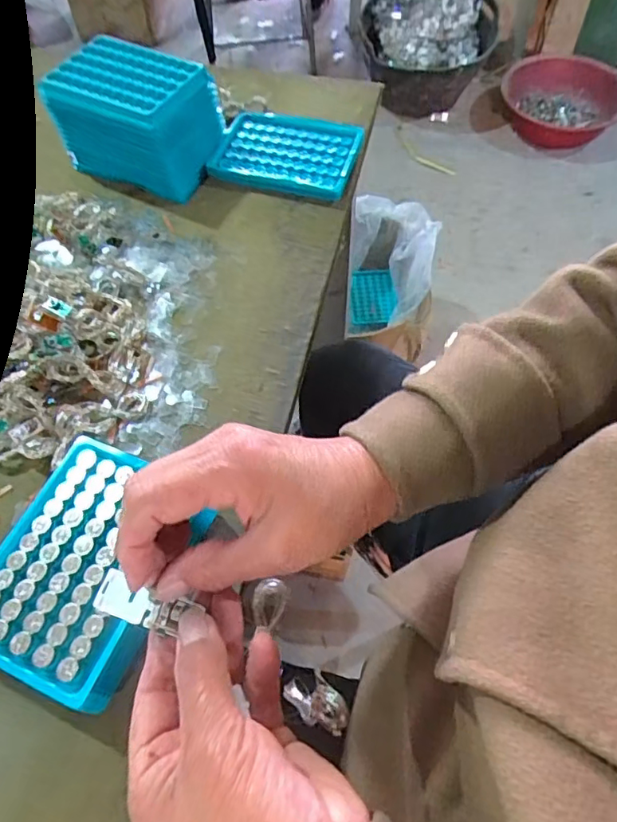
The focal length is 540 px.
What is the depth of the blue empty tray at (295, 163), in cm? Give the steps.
Opposite edges: (221, 142), (355, 167)
True span ≈ 13.3 cm
Span in the image = sqrt((355 - 221)^2 + (167 - 142)^2) = 136 px
Distance from the camera = focal length * true span / span in the image = 540 * 13.3 / 136 = 52.8 cm
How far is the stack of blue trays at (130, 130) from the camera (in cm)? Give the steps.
Opposite edges: (38, 86), (220, 143)
True span ≈ 17.7 cm
Span in the image = sqrt((220 - 38)^2 + (143 - 86)^2) = 191 px
Distance from the camera = focal length * true span / span in the image = 540 * 17.7 / 191 = 50.0 cm
